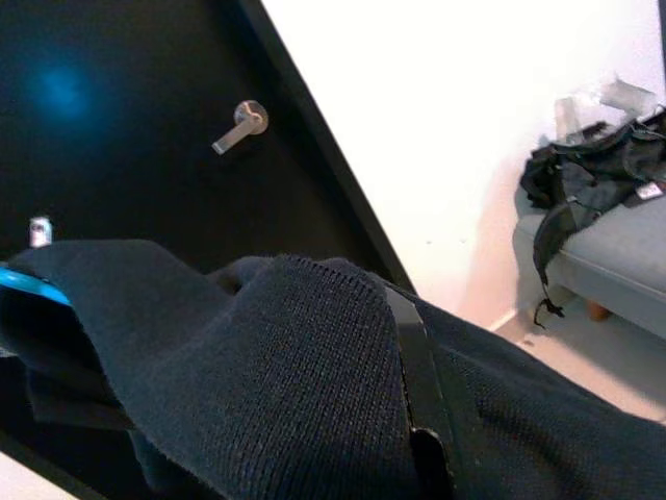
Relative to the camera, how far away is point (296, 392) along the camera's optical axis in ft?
0.219

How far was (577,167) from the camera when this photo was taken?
899mm

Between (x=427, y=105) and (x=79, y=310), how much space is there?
34.10 inches

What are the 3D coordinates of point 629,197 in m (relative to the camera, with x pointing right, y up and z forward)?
(0.610, 0.096, 0.870)

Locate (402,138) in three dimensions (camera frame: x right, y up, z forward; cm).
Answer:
(14.4, 22.1, 88.4)

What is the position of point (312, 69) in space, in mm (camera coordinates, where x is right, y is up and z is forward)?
(-37, 321, 778)

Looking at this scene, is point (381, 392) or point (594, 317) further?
point (594, 317)

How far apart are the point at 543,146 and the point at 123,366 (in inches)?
43.12

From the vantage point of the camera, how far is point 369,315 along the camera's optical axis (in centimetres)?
7.7

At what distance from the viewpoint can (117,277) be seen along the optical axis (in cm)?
12.1

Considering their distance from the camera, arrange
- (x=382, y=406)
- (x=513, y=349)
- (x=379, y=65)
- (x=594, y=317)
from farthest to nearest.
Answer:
(x=594, y=317)
(x=379, y=65)
(x=513, y=349)
(x=382, y=406)

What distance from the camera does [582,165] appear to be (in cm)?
89.9

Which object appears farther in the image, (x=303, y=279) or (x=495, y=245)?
(x=495, y=245)

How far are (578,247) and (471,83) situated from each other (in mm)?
408

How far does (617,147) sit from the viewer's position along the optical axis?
2.886ft

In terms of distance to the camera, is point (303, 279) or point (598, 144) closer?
point (303, 279)

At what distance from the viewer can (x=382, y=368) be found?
71 mm

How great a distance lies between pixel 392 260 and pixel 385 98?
34.7 cm

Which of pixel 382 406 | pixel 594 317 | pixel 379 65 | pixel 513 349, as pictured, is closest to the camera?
pixel 382 406

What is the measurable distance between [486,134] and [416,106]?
19.2 cm

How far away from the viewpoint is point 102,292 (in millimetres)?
117

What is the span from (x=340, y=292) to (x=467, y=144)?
94.1 cm

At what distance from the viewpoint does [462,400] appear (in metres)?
0.071
